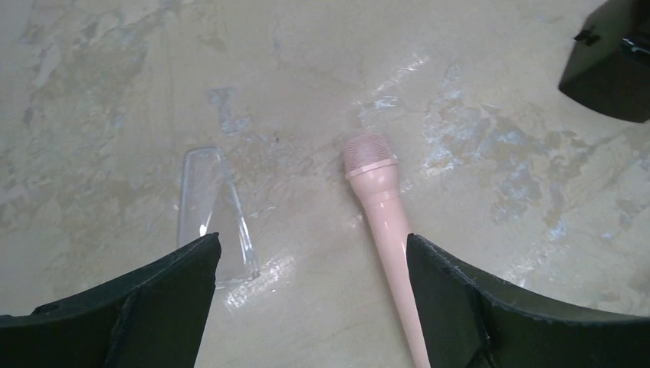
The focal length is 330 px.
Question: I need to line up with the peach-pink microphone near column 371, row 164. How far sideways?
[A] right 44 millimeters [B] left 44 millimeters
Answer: A

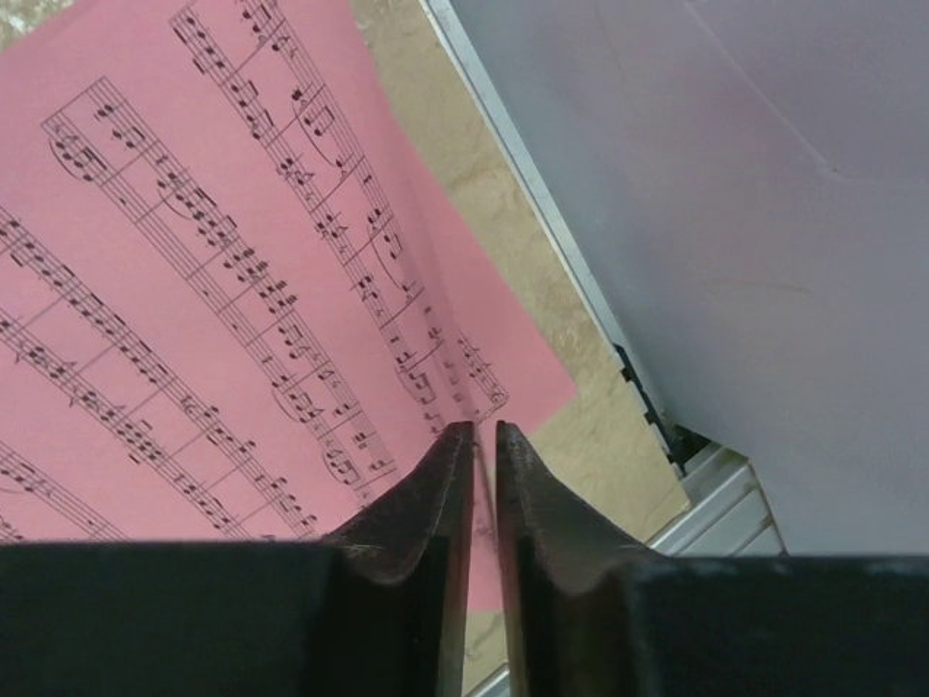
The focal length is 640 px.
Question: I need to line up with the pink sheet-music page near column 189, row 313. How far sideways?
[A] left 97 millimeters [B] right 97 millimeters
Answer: A

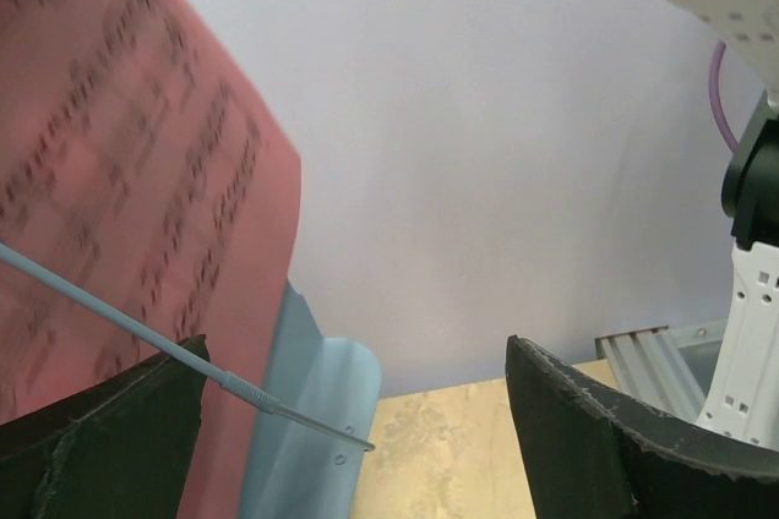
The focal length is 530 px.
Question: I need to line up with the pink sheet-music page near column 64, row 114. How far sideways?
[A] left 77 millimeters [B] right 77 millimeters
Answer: A

